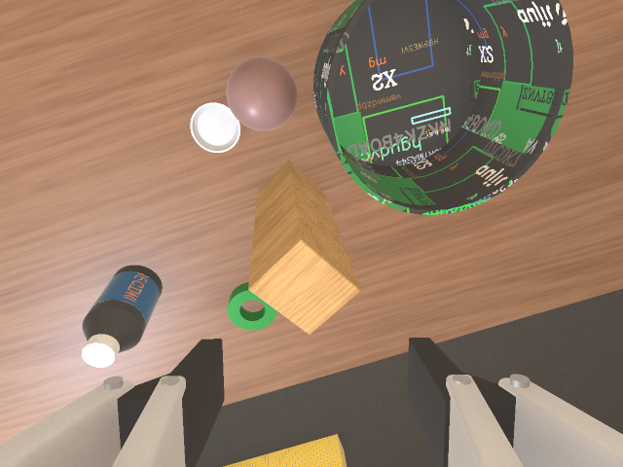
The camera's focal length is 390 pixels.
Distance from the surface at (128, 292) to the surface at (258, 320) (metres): 0.158
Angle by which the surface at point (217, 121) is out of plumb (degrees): 90
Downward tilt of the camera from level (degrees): 64
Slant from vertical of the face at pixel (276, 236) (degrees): 0
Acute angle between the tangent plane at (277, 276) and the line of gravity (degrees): 90
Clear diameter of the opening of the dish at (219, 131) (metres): 0.047
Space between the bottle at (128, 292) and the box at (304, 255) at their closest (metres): 0.164
